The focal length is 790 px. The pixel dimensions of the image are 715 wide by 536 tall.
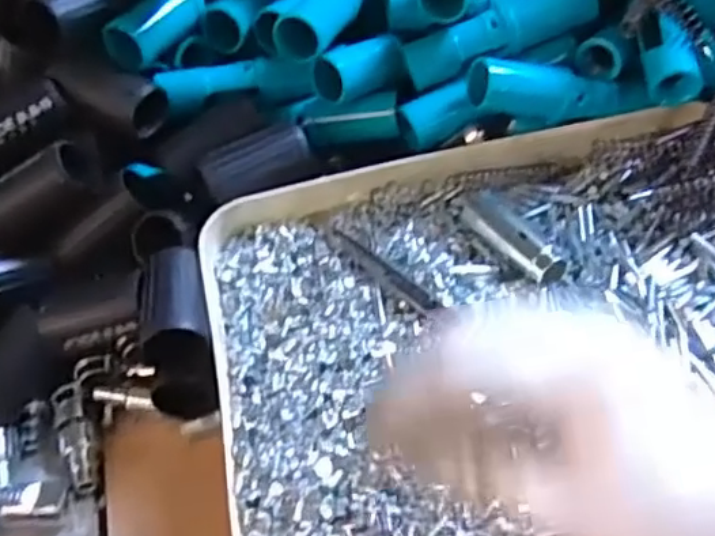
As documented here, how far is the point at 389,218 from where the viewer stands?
469mm

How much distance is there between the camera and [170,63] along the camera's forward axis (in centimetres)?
50.3

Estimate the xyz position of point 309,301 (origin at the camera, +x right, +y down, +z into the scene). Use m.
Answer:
(-0.024, 0.017, 0.436)

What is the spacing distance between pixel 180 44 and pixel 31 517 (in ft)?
0.922

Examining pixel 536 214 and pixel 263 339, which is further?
pixel 536 214

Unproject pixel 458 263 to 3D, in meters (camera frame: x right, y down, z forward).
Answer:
(0.059, -0.003, 0.447)

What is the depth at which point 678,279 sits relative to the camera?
409 mm

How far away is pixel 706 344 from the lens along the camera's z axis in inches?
14.88

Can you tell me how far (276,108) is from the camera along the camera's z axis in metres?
0.501

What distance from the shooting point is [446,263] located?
0.441m

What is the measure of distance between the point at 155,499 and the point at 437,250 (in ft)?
0.667

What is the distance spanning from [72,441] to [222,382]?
113mm

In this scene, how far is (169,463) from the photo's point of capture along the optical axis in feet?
1.507

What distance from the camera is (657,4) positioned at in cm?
42.3

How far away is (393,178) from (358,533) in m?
0.204

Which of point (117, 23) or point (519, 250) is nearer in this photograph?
point (519, 250)

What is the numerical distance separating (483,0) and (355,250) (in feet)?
0.589

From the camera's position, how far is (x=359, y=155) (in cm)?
54.1

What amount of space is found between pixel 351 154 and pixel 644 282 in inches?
8.82

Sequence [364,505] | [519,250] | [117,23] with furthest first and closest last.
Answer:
1. [117,23]
2. [519,250]
3. [364,505]

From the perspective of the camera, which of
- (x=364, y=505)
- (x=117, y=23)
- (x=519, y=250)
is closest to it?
(x=364, y=505)

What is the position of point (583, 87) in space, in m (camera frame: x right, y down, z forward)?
(0.135, -0.107, 0.452)
